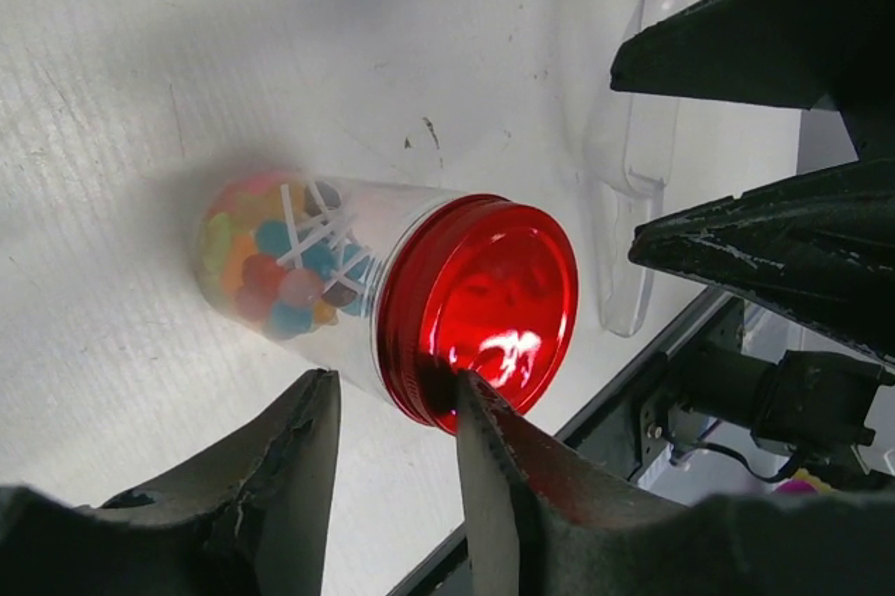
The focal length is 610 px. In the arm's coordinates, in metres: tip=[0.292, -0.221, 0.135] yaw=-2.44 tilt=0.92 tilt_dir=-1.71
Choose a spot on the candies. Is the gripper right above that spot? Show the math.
Candies: at (268, 269)
Going straight down, the gripper lands at: (384, 379)
Error right in the image ≈ 0.006 m (measured in the arm's xy plane; from this camera angle, the point appears left of the landing spot)
Error up in the image ≈ 0.016 m
Image right, in the arm's axes = (cos(yaw), sin(yaw)) = (cos(-2.44), sin(-2.44)) = (-0.764, -0.645)
Image up, in the arm's axes = (-sin(yaw), cos(yaw)) = (0.645, -0.764)
Move = error right * image right + error up * image up = 0.006 * (-0.764, -0.645) + 0.016 * (0.645, -0.764) = (0.006, -0.016) m
Goal = tip + move = (0.292, -0.221) + (0.006, -0.016) = (0.298, -0.237) m
Distance to move = sqrt(0.006^2 + (-0.016)^2) = 0.017 m
Lined up (within 0.02 m)? 0.017 < 0.02, so yes
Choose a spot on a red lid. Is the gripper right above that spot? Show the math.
Red lid: at (496, 303)
Going straight down, the gripper lands at: (384, 379)
Error right in the image ≈ 0.027 m
Error up in the image ≈ 0.018 m
Image right, in the arm's axes = (cos(yaw), sin(yaw)) = (cos(-2.44), sin(-2.44)) = (-0.764, -0.645)
Image up, in the arm's axes = (-sin(yaw), cos(yaw)) = (0.645, -0.764)
Move = error right * image right + error up * image up = 0.027 * (-0.764, -0.645) + 0.018 * (0.645, -0.764) = (-0.009, -0.031) m
Goal = tip + move = (0.292, -0.221) + (-0.009, -0.031) = (0.283, -0.252) m
Distance to move = sqrt((-0.009)^2 + (-0.031)^2) = 0.032 m
Lined up (within 0.02 m)? 0.032 >= 0.02, so no
